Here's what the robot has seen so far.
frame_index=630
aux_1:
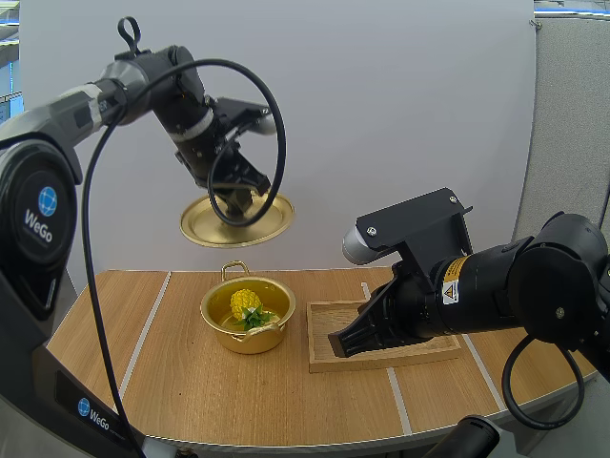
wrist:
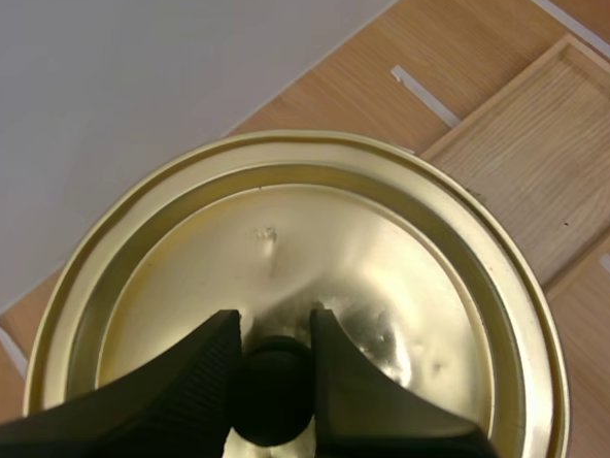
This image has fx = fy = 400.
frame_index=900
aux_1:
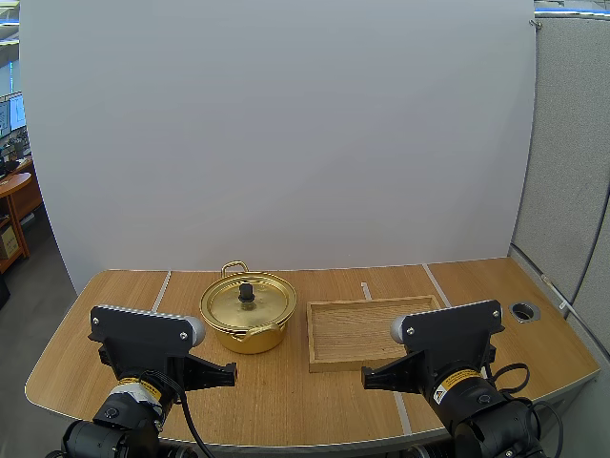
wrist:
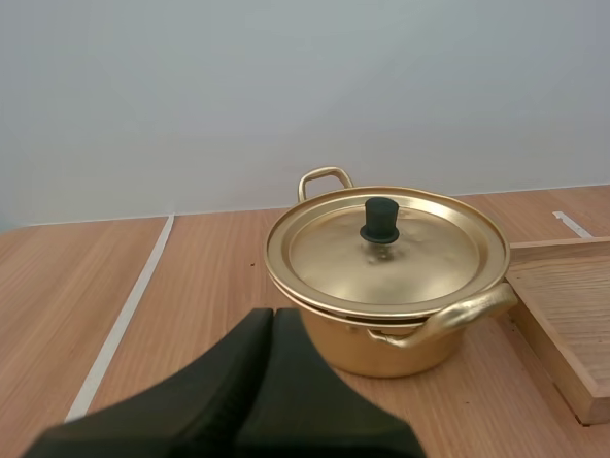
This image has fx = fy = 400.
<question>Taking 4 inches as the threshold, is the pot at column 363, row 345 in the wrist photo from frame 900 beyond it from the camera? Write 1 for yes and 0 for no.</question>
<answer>1</answer>
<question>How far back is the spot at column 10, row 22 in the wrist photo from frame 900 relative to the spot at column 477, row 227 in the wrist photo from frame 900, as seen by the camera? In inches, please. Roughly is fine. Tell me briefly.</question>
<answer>Just about 4 inches.</answer>
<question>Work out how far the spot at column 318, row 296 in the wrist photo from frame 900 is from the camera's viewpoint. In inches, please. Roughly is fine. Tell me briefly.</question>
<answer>Roughly 9 inches.</answer>
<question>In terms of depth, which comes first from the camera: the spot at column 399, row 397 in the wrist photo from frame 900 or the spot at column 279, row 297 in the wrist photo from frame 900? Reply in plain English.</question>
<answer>The spot at column 399, row 397 in the wrist photo from frame 900, by the look of it.</answer>
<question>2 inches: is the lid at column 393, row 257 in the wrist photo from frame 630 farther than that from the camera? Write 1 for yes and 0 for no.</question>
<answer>1</answer>
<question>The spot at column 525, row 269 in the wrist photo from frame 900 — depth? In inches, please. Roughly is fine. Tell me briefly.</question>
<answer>14 inches, roughly.</answer>
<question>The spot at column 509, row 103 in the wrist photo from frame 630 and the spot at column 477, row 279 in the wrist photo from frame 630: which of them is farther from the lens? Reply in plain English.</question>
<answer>The spot at column 509, row 103 in the wrist photo from frame 630, I'd say.</answer>
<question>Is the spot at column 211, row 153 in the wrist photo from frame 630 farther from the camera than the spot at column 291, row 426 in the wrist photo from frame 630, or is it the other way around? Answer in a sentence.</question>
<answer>The more distant is the spot at column 211, row 153 in the wrist photo from frame 630.</answer>
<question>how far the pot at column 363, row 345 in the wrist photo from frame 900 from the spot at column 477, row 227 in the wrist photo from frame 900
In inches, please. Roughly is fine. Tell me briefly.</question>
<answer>Approximately 5 inches.</answer>
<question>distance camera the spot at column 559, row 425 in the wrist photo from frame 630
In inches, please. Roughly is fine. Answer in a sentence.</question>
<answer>The camera is 5 inches from the spot at column 559, row 425 in the wrist photo from frame 630.</answer>
